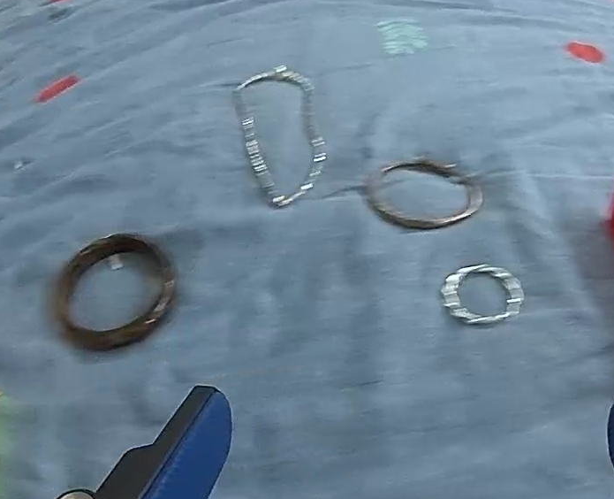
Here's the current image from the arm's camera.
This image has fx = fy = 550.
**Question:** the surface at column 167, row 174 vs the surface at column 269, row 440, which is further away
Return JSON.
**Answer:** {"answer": "surface at column 167, row 174"}

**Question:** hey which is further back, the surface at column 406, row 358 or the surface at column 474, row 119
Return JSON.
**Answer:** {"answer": "surface at column 474, row 119"}

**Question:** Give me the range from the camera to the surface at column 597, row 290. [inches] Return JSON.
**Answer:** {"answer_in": 10.5}

